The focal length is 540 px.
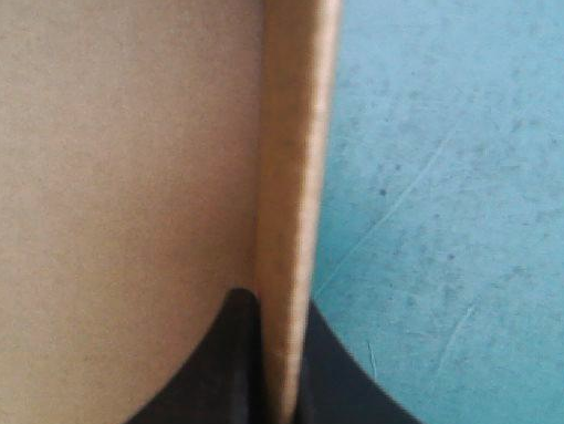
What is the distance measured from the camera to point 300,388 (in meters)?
0.082

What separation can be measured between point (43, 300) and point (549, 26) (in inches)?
7.31

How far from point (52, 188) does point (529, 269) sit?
15.8 centimetres

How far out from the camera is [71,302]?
0.178m

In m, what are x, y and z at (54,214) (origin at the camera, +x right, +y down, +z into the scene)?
(-0.072, 0.001, 0.173)

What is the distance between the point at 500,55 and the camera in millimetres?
179

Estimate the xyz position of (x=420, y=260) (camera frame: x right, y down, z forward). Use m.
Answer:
(0.046, 0.016, 0.187)

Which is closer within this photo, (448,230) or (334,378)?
(334,378)

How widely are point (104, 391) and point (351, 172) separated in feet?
0.359

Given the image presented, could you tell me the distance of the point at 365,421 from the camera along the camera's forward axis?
0.073 meters

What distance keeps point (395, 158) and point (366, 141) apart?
0.44 inches

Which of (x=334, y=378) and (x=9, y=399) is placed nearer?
(x=334, y=378)

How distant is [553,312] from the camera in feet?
0.624

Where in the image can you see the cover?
(294,155)

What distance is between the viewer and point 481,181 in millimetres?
184

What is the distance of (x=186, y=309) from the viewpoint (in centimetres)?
18.0

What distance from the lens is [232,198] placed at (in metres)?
0.174

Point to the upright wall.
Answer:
(294, 111)
